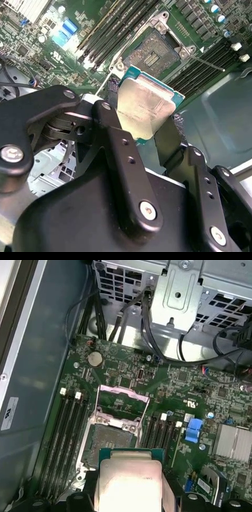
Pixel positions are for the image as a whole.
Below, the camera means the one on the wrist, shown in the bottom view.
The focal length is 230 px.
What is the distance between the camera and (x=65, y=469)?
0.295m

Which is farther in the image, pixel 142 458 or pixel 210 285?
pixel 210 285

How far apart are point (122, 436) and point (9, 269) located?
0.308 metres

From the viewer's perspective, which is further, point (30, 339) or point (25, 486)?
point (25, 486)

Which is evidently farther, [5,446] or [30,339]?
[5,446]

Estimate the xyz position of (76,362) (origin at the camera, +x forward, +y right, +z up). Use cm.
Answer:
(31.1, -6.9, 3.3)

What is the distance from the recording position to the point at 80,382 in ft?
1.016

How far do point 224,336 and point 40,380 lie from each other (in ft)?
0.871

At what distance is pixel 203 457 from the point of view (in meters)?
0.305

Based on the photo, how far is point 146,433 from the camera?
11.96 inches

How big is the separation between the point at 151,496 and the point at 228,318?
248 mm

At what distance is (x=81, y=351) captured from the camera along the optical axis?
314mm

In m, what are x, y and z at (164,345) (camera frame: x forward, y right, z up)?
(0.333, 0.055, 0.059)

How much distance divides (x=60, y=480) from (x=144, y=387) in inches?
6.62

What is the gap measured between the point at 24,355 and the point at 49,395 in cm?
12.0

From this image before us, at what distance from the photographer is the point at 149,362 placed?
1.035ft

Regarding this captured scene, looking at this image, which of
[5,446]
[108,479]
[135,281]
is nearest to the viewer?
[108,479]

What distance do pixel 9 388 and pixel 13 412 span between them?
43 mm

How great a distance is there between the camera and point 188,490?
11.60 inches

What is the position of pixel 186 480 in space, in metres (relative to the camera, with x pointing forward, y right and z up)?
(0.301, 0.081, -0.127)

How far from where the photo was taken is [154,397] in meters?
0.311

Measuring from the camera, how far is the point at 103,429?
30.2 cm

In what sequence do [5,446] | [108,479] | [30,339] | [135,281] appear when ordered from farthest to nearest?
[135,281], [5,446], [30,339], [108,479]
